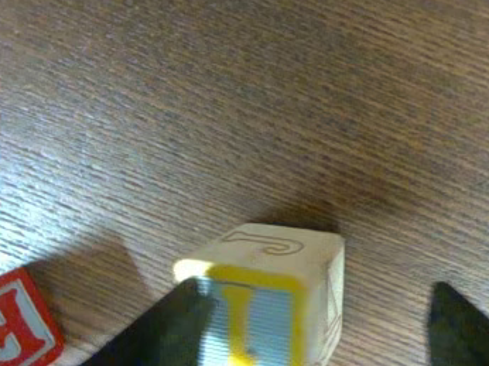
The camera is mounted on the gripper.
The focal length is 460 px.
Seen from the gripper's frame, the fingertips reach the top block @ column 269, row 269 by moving 0.9 cm to the left, 0.8 cm up and 0.1 cm forward.
